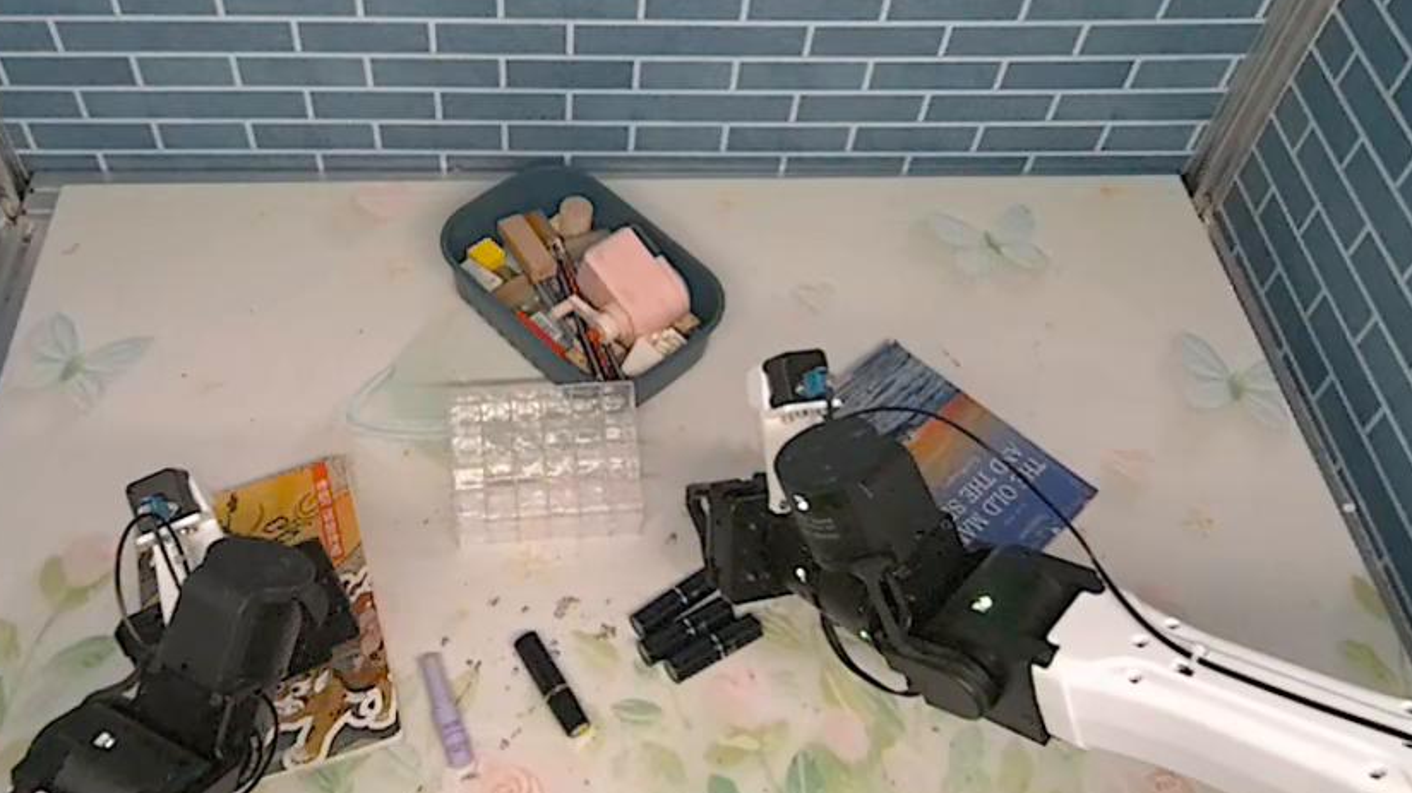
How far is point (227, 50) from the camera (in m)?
1.157
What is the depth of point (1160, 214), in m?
1.223
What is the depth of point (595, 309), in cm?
107.3
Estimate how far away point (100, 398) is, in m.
1.074
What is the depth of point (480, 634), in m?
0.935
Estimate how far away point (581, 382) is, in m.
1.070
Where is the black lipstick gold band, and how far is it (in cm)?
(569, 709), 89.3 cm
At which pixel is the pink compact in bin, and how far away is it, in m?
(621, 274), 1.068 m
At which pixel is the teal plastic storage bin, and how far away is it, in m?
(566, 268), 1.118 m
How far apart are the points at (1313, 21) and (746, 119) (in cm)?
49.9
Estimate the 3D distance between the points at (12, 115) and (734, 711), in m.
0.857
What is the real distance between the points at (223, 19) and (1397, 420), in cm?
103.9
